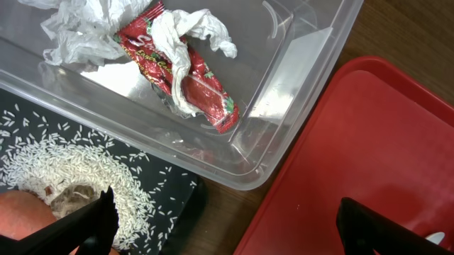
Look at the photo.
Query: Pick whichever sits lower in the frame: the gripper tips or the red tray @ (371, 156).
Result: the gripper tips
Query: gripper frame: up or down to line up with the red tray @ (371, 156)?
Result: down
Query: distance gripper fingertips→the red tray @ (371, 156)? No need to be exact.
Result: 260 mm
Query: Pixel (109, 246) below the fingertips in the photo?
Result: yes
